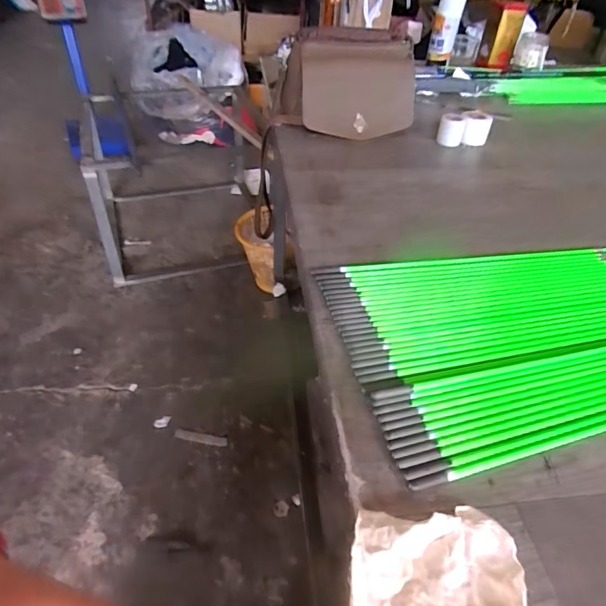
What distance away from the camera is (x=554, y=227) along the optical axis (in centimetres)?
73.5

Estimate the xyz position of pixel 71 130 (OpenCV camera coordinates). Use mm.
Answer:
(-1189, -886, 2366)

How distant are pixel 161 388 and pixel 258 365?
30.6cm

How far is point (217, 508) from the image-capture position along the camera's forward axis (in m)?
1.136

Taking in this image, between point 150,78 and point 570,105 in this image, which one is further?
point 150,78

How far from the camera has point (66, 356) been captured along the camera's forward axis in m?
1.461

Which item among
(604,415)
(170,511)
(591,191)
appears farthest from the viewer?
(170,511)

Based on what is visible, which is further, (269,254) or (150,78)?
(150,78)

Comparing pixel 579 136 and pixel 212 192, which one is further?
pixel 212 192

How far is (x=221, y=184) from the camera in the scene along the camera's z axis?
2288 millimetres

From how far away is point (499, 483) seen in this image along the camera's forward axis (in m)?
0.392

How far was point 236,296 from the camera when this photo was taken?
169.1 cm

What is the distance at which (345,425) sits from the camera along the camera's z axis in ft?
1.406

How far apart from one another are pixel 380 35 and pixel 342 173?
1.267 feet

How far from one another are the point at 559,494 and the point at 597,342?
21.0 centimetres

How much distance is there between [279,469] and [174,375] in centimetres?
45.7

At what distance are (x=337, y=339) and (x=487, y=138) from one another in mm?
699

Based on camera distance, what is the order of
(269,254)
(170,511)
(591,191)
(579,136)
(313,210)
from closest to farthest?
(313,210) → (591,191) → (579,136) → (170,511) → (269,254)

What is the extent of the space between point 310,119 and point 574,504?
935 mm

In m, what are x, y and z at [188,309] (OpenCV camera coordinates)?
(-0.408, 0.023, 1.636)

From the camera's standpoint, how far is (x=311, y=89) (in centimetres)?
99.1

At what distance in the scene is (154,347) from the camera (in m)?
1.480

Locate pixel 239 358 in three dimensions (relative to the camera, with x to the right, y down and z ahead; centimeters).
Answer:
(-20.8, 18.3, 150.9)
